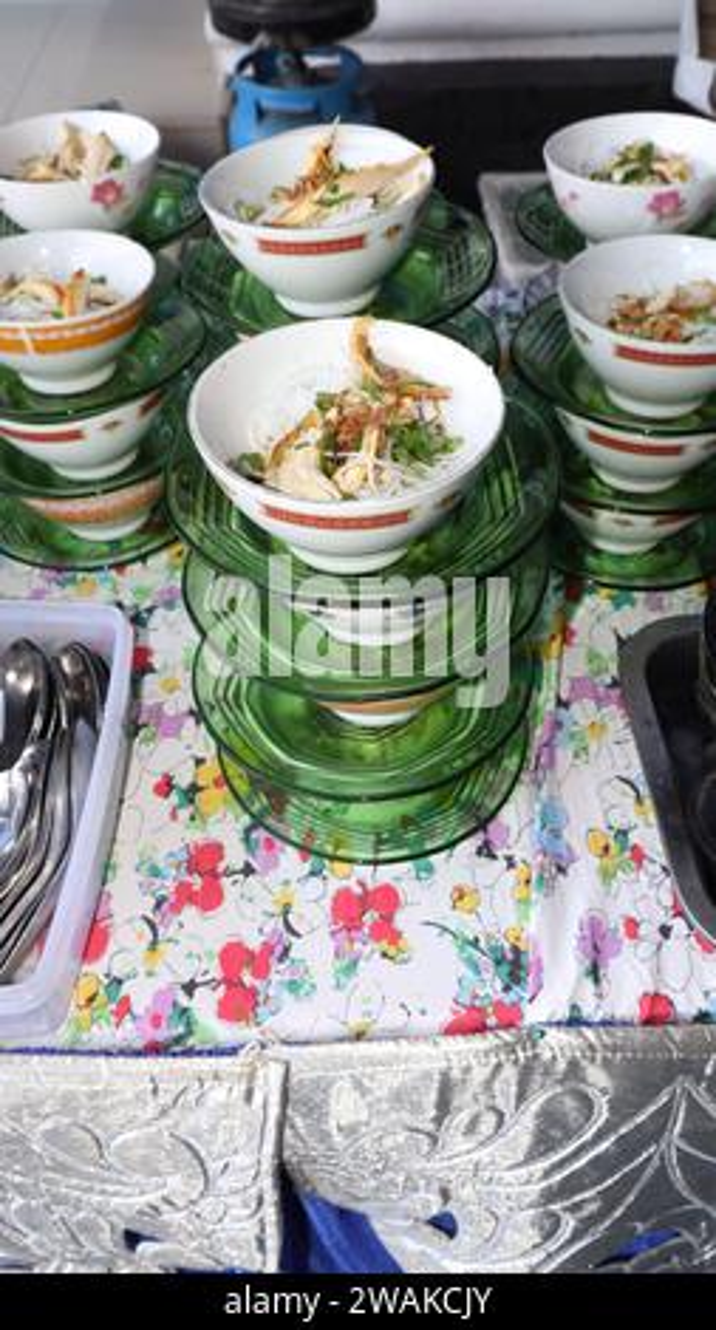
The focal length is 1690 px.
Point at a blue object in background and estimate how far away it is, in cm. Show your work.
Pixel: (295, 94)
Edges: (233, 103), (363, 80)
Size in pixels = √((363 − 233)² + (103 − 80)²) = 132 px
Physical size ≈ 8.8 cm
Depth = focal length × physical size / size in pixels = 1690 × 8.8 / 132 = 112.7 cm
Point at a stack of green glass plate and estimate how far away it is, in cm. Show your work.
Pixel: (372, 663)
Edges: (270, 827), (530, 408)
Size in pixels = √((530 − 270)² + (827 − 408)²) = 493 px
Physical size ≈ 22.9 cm
Depth = focal length × physical size / size in pixels = 1690 × 22.9 / 493 = 78.5 cm
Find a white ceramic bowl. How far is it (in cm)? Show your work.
Pixel: (332, 366)
Edges: (191, 423), (491, 445)
Size in pixels = √((491 − 191)² + (445 − 423)²) = 301 px
Physical size ≈ 13.8 cm
Depth = focal length × physical size / size in pixels = 1690 × 13.8 / 301 = 77.5 cm
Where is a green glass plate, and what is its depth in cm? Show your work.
Pixel: (437, 553)
Edges: (182, 533), (556, 499)
Size in pixels = √((556 − 182)² + (533 − 499)²) = 376 px
Physical size ≈ 17.7 cm
Depth = focal length × physical size / size in pixels = 1690 × 17.7 / 376 = 79.6 cm
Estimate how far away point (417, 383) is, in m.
0.79
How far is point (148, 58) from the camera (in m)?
1.54
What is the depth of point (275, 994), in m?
0.73
